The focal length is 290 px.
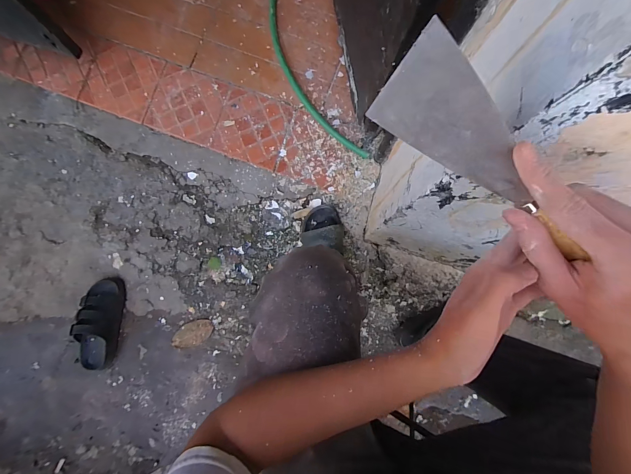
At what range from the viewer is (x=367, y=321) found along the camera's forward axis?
0.832 metres

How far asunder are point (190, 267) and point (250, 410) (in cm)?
65.6

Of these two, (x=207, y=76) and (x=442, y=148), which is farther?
(x=207, y=76)

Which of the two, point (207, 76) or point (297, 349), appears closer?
point (297, 349)

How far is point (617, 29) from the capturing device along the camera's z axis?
5.82 inches

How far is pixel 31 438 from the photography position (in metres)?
0.842

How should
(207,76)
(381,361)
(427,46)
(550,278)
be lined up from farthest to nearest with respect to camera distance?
(207,76) > (381,361) > (550,278) > (427,46)

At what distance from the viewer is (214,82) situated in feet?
2.687

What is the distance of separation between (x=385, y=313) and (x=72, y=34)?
1.118 meters

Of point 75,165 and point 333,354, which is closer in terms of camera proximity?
point 333,354

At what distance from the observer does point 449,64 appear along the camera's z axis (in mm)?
158

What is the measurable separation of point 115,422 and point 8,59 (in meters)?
1.029

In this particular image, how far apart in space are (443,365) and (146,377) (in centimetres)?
91.8

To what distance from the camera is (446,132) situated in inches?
7.78

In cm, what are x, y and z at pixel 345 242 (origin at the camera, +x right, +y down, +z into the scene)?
(8.6, 1.5, 82.1)

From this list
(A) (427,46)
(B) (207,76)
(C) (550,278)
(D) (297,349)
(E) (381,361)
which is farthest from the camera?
(B) (207,76)

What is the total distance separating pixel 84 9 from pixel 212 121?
0.428 metres

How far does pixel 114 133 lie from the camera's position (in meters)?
0.805

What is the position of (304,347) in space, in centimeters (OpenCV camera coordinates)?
(-1.2, 12.2, 31.8)

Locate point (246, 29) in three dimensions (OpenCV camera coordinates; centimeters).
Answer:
(-19.9, -59.3, 82.5)

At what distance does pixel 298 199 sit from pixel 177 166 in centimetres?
35.6

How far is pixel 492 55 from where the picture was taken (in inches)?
11.18

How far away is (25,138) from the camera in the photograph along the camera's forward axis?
791 millimetres
